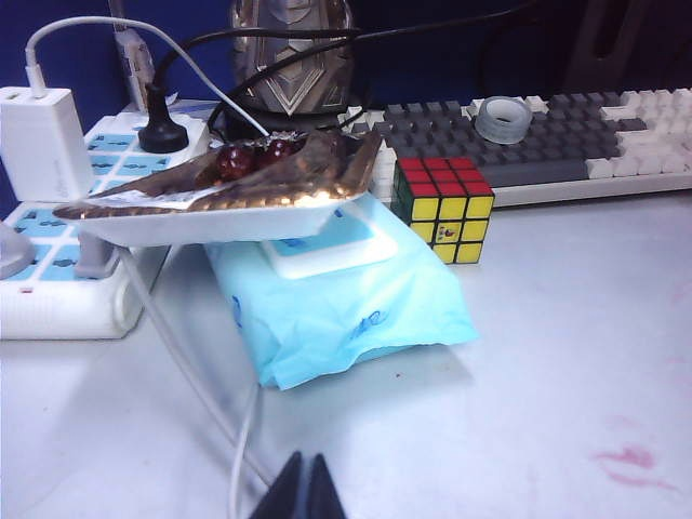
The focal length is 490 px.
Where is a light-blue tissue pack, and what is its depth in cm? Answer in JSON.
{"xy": [306, 329], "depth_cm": 24.0}
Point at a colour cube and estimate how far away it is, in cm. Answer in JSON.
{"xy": [443, 199], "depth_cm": 31.7}
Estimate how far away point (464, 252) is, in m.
0.345
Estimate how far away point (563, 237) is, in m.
0.377
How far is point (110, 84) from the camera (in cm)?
48.9
